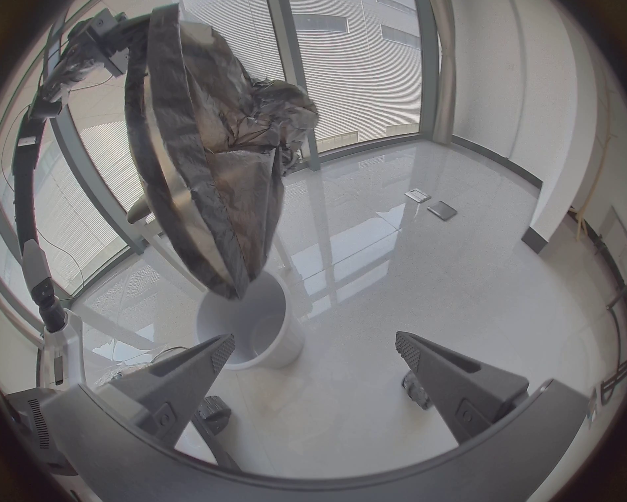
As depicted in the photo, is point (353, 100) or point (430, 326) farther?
point (353, 100)

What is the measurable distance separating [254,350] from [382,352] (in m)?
0.37

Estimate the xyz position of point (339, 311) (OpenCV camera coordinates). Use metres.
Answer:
(0.080, 0.188, 0.511)

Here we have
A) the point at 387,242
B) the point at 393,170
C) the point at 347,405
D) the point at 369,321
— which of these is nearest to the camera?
the point at 347,405

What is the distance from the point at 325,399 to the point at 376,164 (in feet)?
4.45

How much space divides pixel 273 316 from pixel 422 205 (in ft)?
2.81

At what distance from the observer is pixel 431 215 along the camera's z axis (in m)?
0.72

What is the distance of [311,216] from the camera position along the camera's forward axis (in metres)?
0.84

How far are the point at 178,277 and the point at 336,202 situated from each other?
3.009 feet

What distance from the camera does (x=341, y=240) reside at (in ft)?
2.31

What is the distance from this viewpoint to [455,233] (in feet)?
2.04

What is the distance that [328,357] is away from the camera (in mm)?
428

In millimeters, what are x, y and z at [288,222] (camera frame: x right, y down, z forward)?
(-123, -141, 838)

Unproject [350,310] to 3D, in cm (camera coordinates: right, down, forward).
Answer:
(11.4, 18.4, 50.7)

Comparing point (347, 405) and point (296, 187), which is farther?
point (296, 187)

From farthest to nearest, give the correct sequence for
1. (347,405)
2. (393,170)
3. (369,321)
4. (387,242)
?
(393,170)
(387,242)
(369,321)
(347,405)

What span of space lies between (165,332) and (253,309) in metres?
0.49

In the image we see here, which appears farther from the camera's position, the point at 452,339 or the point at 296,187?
the point at 296,187

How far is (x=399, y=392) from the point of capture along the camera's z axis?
0.33 m

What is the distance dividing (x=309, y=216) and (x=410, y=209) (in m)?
0.51

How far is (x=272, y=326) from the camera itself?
0.48m

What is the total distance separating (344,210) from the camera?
32.66 inches

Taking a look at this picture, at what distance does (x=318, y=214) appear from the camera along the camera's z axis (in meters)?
0.84
